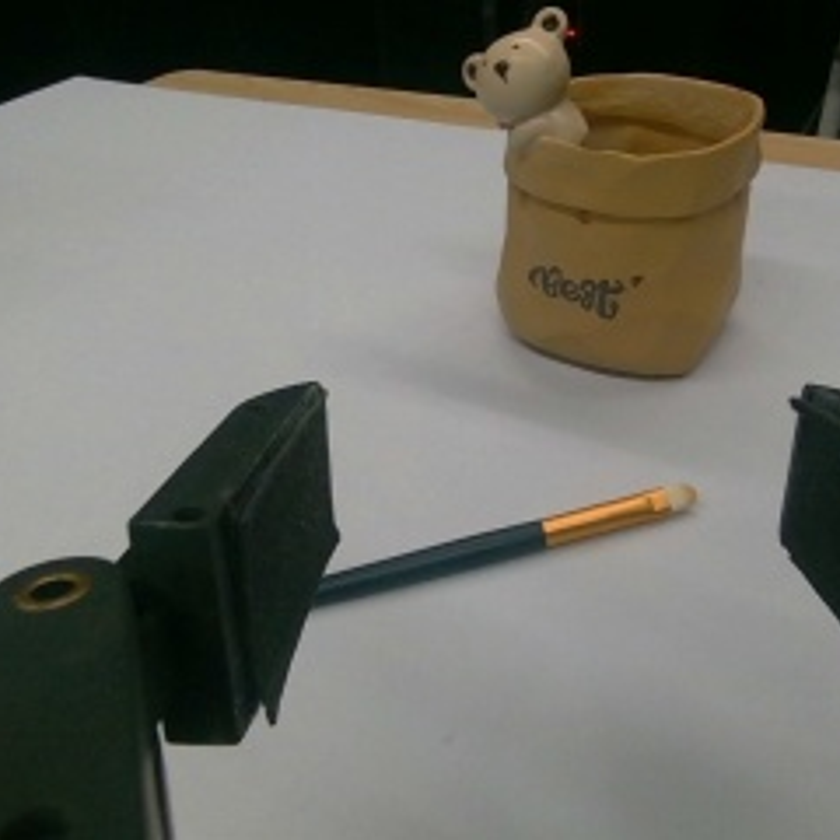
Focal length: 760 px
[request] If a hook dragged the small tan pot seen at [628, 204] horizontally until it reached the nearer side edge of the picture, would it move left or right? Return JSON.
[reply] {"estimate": "right"}
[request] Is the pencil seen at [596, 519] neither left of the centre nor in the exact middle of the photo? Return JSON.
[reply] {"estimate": "yes"}
